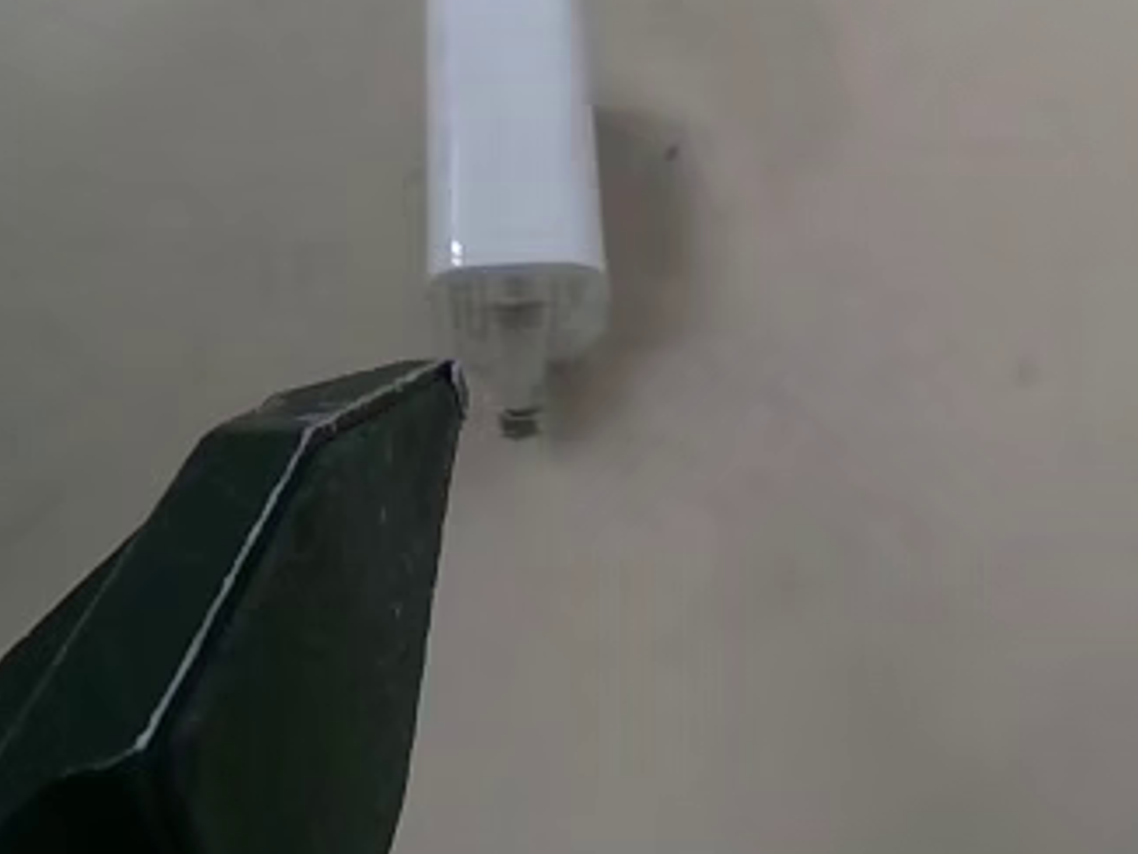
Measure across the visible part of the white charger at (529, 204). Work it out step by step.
Physical size ≈ 2.1 cm
Edge pixels: (428, 204), (600, 204)
Size in the image = 600 - 428 = 172 px
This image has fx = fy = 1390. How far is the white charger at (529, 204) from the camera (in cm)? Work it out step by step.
Depth = focal length · physical size / size in the image = 1390 · 2.1 / 172 = 17.0 cm
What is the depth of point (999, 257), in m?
0.225
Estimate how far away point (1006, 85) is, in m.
0.239
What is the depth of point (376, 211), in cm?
20.4
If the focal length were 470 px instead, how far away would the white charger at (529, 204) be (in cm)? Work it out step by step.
Depth = focal length · physical size / size in the image = 470 · 2.1 / 172 = 5.7 cm
